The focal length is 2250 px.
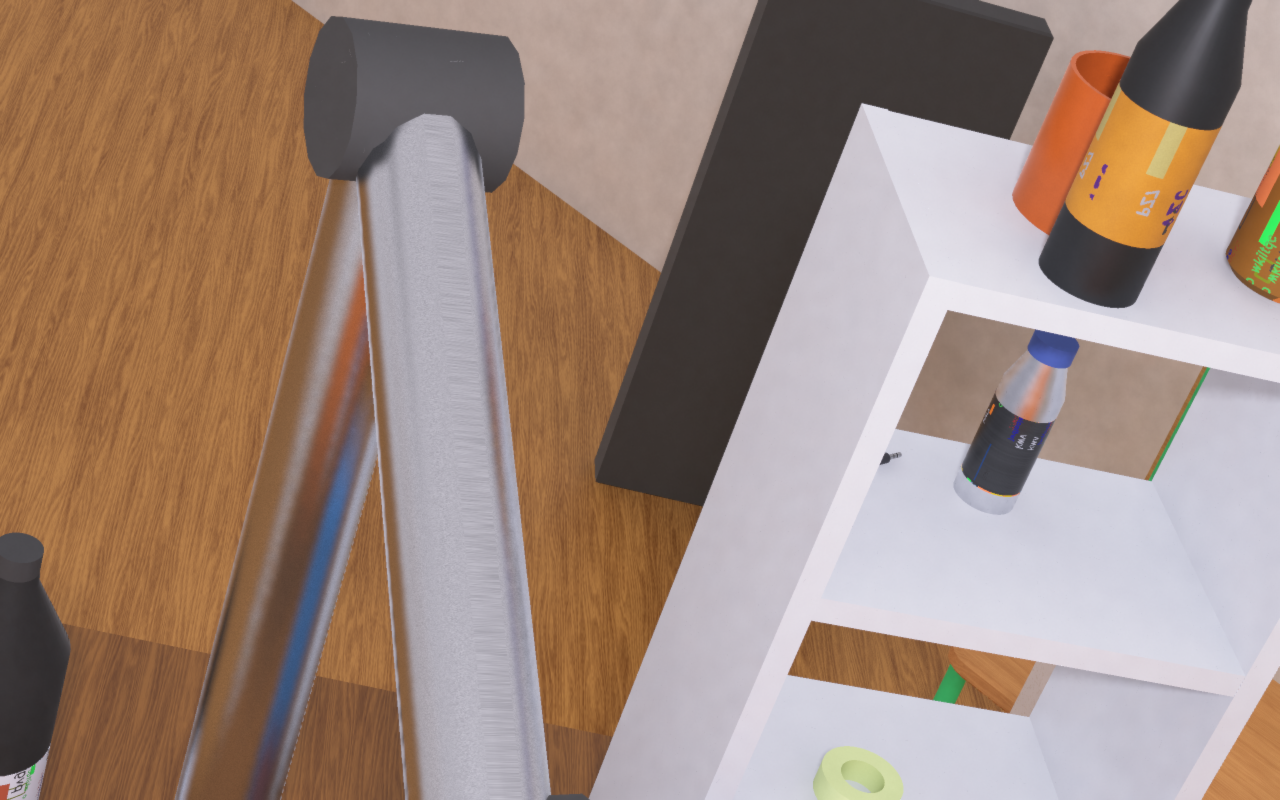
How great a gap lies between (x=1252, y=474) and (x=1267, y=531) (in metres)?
0.047

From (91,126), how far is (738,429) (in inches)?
121.29

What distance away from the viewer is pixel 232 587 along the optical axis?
1314 millimetres

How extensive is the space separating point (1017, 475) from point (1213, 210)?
21.0cm

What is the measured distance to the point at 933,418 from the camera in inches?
164.47

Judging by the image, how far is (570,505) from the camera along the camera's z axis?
3765 mm

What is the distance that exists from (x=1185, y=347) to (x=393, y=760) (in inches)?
31.89

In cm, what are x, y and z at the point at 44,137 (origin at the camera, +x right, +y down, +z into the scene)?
(-112.2, -49.4, 424.5)

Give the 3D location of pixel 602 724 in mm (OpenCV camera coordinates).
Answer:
(-55, 479, 3324)

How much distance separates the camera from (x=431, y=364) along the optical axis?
3.490ft

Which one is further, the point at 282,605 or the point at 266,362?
the point at 266,362

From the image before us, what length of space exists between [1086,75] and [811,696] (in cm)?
52.8

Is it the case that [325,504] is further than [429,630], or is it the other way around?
[325,504]

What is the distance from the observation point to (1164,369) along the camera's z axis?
383.8cm

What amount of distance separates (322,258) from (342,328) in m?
0.039

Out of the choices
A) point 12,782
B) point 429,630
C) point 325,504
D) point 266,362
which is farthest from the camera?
point 266,362

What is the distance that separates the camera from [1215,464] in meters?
1.504

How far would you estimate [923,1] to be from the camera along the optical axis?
3.382 m

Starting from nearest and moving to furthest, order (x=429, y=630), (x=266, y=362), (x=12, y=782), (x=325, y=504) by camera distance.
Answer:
(x=429, y=630), (x=325, y=504), (x=12, y=782), (x=266, y=362)

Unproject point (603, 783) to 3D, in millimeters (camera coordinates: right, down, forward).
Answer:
(-27, 285, 1673)

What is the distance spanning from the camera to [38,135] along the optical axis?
4.245 m

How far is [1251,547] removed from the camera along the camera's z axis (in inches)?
56.63
